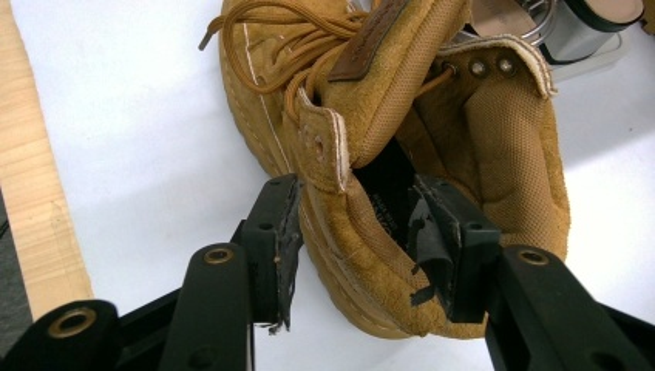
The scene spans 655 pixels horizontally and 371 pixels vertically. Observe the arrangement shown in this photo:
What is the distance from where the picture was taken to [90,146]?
0.245 metres

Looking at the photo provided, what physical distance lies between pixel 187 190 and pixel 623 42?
1.355 ft

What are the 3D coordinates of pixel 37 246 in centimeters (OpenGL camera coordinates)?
(-20.9, -4.4, -24.0)

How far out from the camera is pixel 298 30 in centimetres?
19.0

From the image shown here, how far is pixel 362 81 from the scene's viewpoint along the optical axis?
0.366 feet

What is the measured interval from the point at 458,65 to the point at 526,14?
0.463 feet

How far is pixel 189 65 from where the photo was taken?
26.6 cm

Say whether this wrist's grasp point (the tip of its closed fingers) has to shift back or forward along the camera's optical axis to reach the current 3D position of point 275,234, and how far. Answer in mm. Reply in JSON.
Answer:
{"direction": "back", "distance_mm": 40}

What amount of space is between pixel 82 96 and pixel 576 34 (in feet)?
1.292

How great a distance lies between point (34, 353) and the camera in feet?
0.165

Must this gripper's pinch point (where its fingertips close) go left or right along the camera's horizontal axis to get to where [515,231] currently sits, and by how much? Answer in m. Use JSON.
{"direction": "right", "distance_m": 0.064}

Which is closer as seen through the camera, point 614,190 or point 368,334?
point 368,334

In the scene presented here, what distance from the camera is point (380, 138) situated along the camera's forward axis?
105 millimetres

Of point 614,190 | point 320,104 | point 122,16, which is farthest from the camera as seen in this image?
point 614,190

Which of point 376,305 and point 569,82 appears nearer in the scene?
point 376,305

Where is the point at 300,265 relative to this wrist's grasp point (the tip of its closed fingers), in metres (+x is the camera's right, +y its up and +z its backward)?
(-0.029, -0.050, -0.130)

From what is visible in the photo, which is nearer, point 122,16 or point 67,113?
point 67,113

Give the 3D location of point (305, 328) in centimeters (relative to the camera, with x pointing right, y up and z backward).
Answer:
(-1.6, -10.0, -23.5)

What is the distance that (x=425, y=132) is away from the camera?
0.202 meters

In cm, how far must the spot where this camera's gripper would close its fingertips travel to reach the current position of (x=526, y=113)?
7.4

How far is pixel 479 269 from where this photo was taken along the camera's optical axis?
76 millimetres

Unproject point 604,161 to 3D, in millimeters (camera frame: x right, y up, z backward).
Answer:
(248, 22, -297)

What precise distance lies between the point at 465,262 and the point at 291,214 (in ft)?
0.144

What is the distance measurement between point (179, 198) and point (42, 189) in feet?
0.346

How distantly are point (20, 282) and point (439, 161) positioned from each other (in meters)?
1.005

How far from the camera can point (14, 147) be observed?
0.828 ft

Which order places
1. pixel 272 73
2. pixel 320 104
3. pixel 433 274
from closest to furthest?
pixel 433 274 → pixel 320 104 → pixel 272 73
